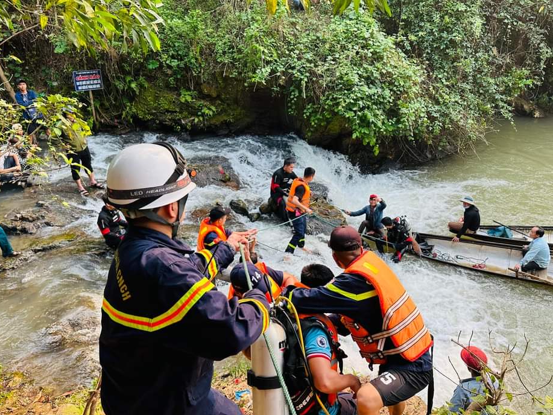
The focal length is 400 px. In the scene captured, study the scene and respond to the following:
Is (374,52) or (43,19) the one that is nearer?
(43,19)

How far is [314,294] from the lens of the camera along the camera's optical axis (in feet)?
8.45

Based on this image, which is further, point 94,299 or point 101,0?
point 94,299

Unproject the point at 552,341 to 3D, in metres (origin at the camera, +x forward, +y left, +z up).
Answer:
(6.35, -4.47, -2.17)

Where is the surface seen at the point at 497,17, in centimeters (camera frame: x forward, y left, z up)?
(1501, -865, 744)

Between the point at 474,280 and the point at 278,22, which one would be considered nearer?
the point at 474,280

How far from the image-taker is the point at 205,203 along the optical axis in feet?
32.2

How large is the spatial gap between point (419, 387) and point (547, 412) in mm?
1223

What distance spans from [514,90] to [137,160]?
1630 centimetres

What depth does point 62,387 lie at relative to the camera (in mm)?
4188

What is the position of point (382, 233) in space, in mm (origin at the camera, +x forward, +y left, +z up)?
(8785, -2354, -581)

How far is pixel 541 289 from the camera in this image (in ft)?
24.3

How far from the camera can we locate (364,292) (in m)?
2.55

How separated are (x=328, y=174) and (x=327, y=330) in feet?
32.8

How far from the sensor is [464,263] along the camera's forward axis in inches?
322

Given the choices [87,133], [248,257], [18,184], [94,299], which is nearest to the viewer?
[248,257]

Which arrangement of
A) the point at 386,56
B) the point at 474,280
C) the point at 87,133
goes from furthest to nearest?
the point at 386,56
the point at 474,280
the point at 87,133

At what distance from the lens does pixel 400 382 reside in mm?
2624

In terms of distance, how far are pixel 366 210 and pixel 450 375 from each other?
3.87m

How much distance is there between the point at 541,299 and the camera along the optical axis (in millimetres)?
7212

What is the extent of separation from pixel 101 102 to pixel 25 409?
10191 mm

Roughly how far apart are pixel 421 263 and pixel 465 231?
1.28 meters

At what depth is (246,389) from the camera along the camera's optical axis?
4.11 meters
